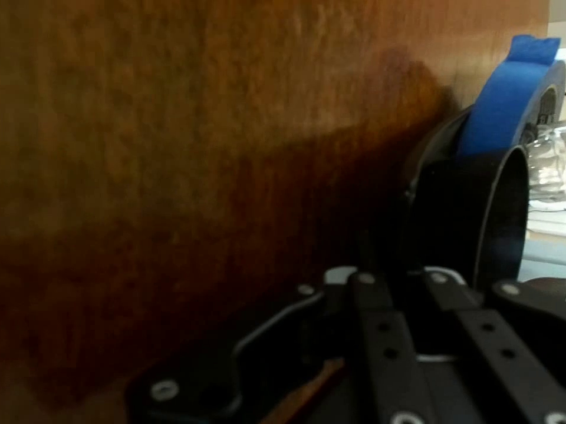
Need depth of the spot at pixel x=7, y=90 from the camera.
[A] 8.1 cm
[B] 4.9 cm
Answer: [A]
Find the distance between the spot at pixel x=263, y=112 and the camera.
[A] 6.4 cm
[B] 13.4 cm
Answer: [B]
Depth-wise, which is further back, the spot at pixel x=479, y=47 or the spot at pixel x=20, y=165?
[A] the spot at pixel x=479, y=47
[B] the spot at pixel x=20, y=165
Answer: [A]
Between the spot at pixel x=285, y=116 and the spot at pixel x=7, y=90, how far is it?
[A] 13.7 cm
[B] 8.1 cm
Answer: [B]
From the camera, how far is the spot at pixel x=160, y=36?
[A] 10.3 cm
[B] 4.7 cm
[C] 1.0 cm
[D] 2.2 cm
Answer: [A]
